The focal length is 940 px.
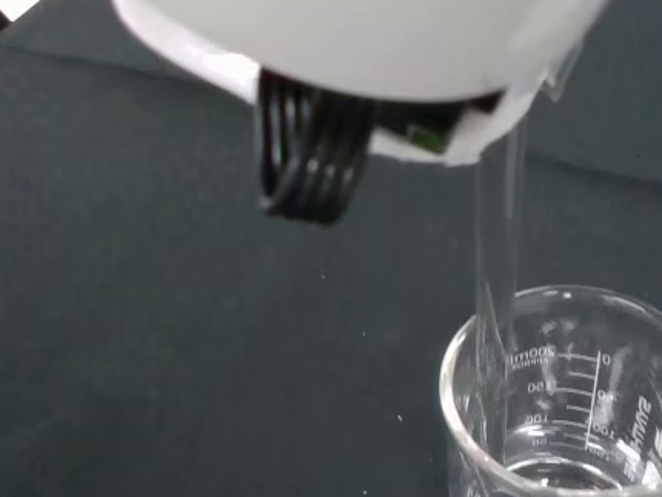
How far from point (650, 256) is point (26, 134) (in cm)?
31.1

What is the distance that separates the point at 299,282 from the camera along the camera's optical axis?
396mm

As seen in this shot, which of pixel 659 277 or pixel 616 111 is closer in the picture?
pixel 659 277

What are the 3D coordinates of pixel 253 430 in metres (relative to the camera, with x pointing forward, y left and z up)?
(0.346, 0.029, -0.067)

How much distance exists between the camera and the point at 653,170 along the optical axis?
418mm

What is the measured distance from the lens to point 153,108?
49.5 centimetres

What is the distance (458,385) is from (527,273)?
15.3cm

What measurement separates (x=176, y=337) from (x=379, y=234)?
9.8 cm

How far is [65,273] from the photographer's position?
1.367ft

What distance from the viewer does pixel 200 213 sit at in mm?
434

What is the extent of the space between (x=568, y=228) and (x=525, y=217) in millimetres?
19

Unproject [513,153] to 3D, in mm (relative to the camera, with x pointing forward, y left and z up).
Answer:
(436, -85, 44)

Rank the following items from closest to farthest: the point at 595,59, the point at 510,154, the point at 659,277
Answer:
the point at 659,277 → the point at 510,154 → the point at 595,59

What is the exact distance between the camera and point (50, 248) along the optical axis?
42.9 cm

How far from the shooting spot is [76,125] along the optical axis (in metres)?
0.492

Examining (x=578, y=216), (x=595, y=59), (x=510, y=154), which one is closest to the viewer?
(x=578, y=216)

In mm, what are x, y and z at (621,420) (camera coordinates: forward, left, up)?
(274, -86, -51)

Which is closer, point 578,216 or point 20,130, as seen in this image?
point 578,216

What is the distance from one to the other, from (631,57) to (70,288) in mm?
295

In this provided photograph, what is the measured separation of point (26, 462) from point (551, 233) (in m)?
0.228

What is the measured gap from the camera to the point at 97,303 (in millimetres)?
401

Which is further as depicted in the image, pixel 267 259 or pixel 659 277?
pixel 267 259

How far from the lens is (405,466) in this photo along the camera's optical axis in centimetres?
32.7
